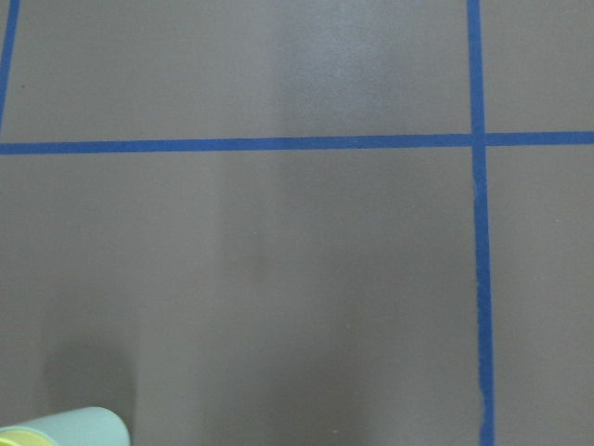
Report the depth value at the surface at column 556, row 51.
Options: 14 cm | 51 cm | 22 cm | 33 cm
Answer: 33 cm
Tell me the distance between the surface at column 369, row 226 and the surface at column 345, row 346.
Options: 9 cm | 13 cm | 19 cm | 6 cm
Answer: 9 cm
Between the surface at column 334, row 283 and the surface at column 68, row 231, what's the distance?
Options: 49 cm | 22 cm
Answer: 22 cm
Say how far the surface at column 288, row 168 is from the surface at column 556, row 51.
Options: 8 cm | 23 cm | 5 cm | 14 cm
Answer: 23 cm
Is the camera more than 60 cm away from the surface at column 68, row 231?
Options: No | Yes
Answer: No
I want to know how far the surface at column 288, row 168 is from the camera.
Options: 34 cm | 115 cm | 63 cm | 211 cm
Answer: 34 cm
What is the distance between the camera and the surface at column 334, row 283?
Options: 18 cm | 32 cm | 10 cm | 6 cm
Answer: 32 cm
what depth is the surface at column 345, row 346 at
Options: 32 cm | 60 cm | 112 cm
Answer: 32 cm
